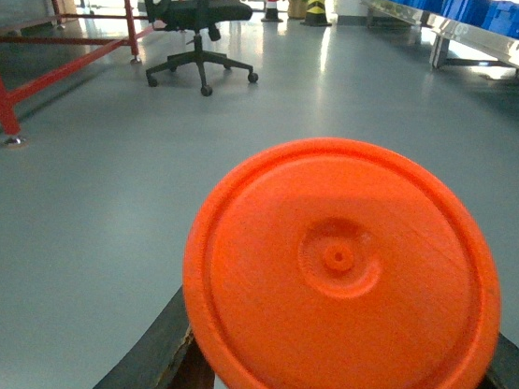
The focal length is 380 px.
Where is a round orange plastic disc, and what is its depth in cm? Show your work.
Location: (339, 275)
Edges: (184, 269), (495, 269)
Size in pixels = 495 - 184 = 311 px
Real size ≈ 5.3 cm
Distance from the camera = focal length * real size / size in pixels = 380 * 5.3 / 311 = 6.5 cm
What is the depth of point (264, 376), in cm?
6.2
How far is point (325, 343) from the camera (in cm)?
6.2
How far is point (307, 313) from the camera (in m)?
0.063
